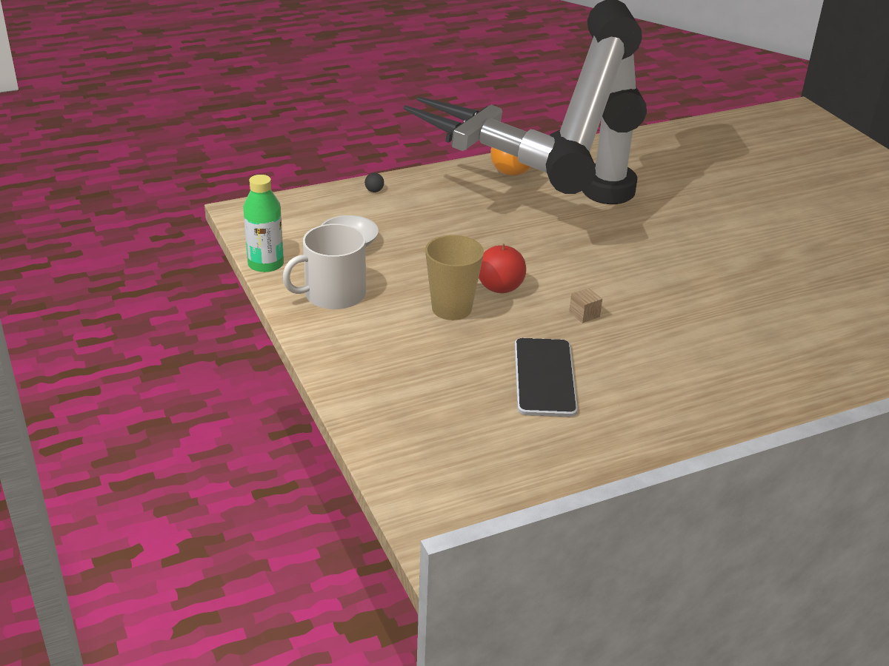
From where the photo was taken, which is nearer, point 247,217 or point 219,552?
point 247,217

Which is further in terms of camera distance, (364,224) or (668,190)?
(668,190)

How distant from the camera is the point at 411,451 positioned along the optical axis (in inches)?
54.01

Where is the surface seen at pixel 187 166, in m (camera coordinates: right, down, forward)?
(-0.759, -0.494, 3.361)

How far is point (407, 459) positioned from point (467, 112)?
63.4 cm

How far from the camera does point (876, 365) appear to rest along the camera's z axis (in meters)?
1.542

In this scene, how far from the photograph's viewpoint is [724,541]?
51.04 inches

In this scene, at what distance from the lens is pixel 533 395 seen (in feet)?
4.764

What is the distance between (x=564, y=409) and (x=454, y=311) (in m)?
0.240

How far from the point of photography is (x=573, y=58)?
4117mm

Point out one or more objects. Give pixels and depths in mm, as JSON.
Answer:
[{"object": "mug", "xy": [331, 271], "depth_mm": 1568}, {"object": "phone", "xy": [544, 377], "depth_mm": 1482}]

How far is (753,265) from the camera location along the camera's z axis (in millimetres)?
1737

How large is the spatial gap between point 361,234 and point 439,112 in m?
2.193

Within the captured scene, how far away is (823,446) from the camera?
127.2 centimetres

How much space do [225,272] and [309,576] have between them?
105.6 centimetres

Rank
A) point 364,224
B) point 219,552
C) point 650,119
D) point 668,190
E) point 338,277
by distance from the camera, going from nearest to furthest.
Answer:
point 338,277
point 364,224
point 668,190
point 219,552
point 650,119

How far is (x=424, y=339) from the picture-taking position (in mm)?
1556

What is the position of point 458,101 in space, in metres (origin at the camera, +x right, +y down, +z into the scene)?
(0.046, -0.775, 3.790)
